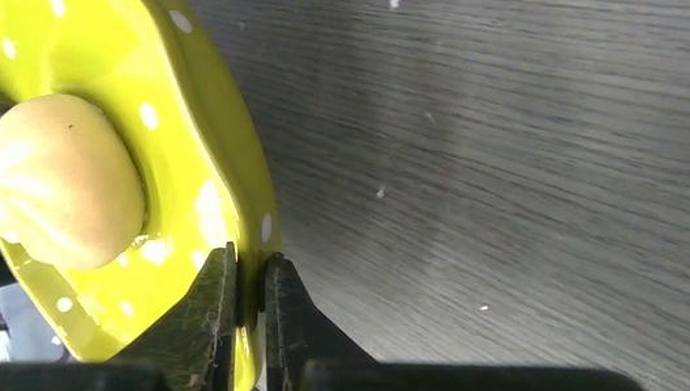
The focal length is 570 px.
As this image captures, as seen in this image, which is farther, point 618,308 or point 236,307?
point 618,308

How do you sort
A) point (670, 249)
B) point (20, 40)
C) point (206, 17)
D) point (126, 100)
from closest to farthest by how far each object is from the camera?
point (670, 249)
point (126, 100)
point (20, 40)
point (206, 17)

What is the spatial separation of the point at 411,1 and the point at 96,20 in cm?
9.2

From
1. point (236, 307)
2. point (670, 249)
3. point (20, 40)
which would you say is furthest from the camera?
point (20, 40)

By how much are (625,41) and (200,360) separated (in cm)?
11.6

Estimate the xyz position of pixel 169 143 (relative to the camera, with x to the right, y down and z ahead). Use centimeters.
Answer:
(-5.0, -1.5, 15.6)

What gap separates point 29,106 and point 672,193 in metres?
0.17

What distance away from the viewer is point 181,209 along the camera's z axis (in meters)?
0.17

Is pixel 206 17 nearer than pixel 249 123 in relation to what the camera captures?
No

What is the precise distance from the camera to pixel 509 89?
15.7 cm

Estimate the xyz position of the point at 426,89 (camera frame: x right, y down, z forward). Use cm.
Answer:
(2.4, -3.2, 17.5)

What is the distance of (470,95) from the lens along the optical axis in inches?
6.51

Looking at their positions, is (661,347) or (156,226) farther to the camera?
(156,226)

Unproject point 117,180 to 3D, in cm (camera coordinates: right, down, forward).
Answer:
(-6.9, -0.5, 16.3)

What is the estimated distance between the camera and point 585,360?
157mm

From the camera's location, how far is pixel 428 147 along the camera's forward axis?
17.9 cm

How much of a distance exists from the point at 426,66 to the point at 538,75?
0.03 metres

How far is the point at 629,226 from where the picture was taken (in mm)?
143

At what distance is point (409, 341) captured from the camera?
0.657 ft

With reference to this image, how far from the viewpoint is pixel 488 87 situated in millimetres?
161

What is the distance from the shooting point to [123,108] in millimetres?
162

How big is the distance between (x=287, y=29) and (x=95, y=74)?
77mm

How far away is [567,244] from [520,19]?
0.06m
